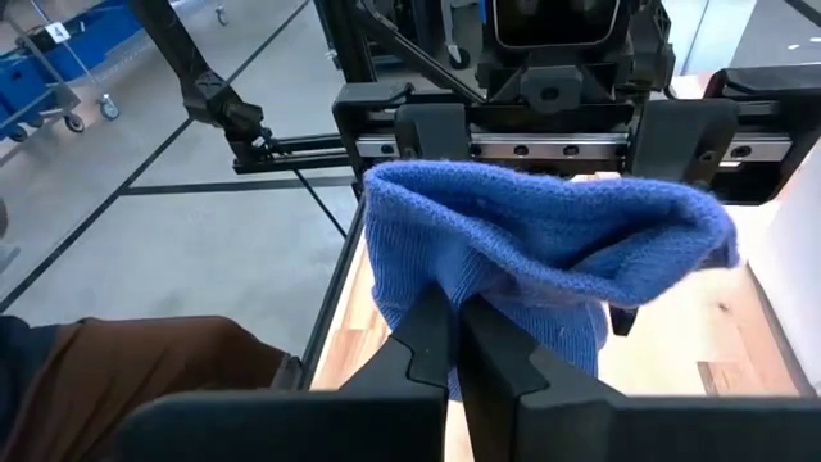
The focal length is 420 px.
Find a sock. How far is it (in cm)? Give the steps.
Pixel: (488, 289)
Edges: (369, 254), (675, 282)
Size in the image = sqrt((675 - 369)^2 + (282 - 254)^2) = 307 px
Real size: about 6.7 cm
Distance = focal length * real size / size in the image = 420 * 6.7 / 307 = 9.2 cm
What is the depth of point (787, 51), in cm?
201.9
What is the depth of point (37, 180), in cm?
263.7
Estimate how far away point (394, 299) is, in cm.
10.8
